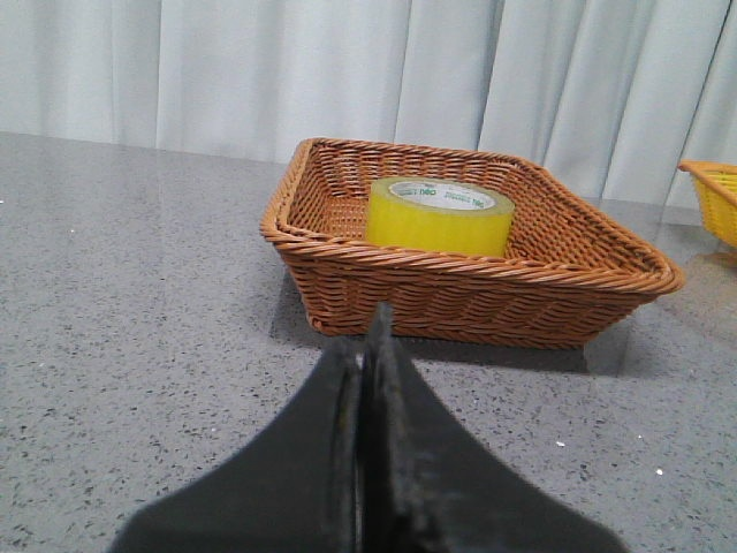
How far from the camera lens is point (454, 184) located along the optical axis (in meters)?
0.478

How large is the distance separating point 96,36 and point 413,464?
2.568 ft

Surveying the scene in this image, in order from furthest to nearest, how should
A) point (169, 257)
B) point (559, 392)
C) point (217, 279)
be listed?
point (169, 257) → point (217, 279) → point (559, 392)

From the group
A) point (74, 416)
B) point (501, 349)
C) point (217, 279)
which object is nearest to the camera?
point (74, 416)

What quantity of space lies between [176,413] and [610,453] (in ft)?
0.663

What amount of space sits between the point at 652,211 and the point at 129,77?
0.711 m

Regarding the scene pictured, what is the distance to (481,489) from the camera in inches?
2.63

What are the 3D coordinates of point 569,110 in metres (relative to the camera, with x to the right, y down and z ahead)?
(0.269, -0.190, 0.764)

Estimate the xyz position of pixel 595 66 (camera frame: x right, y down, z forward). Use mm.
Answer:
(298, -243, 748)

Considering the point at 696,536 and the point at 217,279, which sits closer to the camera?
the point at 696,536

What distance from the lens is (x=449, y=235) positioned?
39.1 centimetres

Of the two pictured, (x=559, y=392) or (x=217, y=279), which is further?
(x=217, y=279)

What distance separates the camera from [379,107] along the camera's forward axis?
752 millimetres

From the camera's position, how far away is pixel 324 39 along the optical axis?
2.367 ft

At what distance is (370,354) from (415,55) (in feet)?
2.205

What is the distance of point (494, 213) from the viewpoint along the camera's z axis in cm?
40.1

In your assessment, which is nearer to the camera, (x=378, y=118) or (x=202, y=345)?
(x=202, y=345)

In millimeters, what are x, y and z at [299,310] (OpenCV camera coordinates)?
(-45, 39, 366)

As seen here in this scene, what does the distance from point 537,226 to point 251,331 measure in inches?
10.81

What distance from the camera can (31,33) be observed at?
0.706m

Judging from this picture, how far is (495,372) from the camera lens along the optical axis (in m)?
0.323

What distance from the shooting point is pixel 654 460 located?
0.266 meters

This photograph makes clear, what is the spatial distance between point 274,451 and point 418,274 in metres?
0.226
